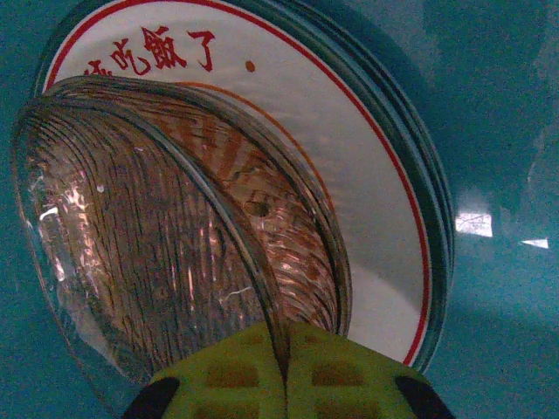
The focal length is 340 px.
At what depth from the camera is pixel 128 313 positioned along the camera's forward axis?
153 millimetres

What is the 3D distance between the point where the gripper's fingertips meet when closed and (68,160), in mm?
108

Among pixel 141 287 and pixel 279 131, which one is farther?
pixel 141 287

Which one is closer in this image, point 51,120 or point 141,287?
point 51,120

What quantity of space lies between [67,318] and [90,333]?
0.042ft

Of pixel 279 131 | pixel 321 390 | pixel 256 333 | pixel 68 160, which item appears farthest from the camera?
pixel 68 160

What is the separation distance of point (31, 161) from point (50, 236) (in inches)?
1.36

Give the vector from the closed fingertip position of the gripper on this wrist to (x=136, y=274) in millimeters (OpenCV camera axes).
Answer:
(-63, -8, 54)

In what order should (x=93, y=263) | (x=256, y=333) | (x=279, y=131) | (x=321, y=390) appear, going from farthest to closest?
(x=93, y=263), (x=279, y=131), (x=256, y=333), (x=321, y=390)

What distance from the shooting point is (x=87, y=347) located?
15.9cm

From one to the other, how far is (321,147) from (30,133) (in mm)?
109

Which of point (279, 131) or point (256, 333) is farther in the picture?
point (279, 131)

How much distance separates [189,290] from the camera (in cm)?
13.5

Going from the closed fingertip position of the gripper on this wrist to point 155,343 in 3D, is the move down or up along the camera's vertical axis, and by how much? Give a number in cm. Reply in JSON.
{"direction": "down", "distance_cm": 2.3}

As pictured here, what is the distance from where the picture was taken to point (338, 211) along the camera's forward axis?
108 mm

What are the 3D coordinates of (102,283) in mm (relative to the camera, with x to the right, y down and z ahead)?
(-81, 32, 154)

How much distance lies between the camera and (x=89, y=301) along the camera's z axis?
15.7 centimetres

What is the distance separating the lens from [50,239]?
14.9 cm

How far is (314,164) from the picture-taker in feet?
0.352

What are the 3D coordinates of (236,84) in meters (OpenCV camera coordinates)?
(-0.014, -0.042, 0.111)

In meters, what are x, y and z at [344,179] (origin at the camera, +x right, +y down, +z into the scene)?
(0.020, -0.010, 0.105)

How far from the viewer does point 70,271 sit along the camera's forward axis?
15.5 cm

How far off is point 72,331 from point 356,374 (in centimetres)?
14.6

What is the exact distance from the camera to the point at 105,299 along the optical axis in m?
0.156

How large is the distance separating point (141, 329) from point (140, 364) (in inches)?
0.68

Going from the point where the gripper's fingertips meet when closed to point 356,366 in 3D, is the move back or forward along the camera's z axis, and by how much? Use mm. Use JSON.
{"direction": "back", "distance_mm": 24}

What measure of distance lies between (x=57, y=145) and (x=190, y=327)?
0.088m
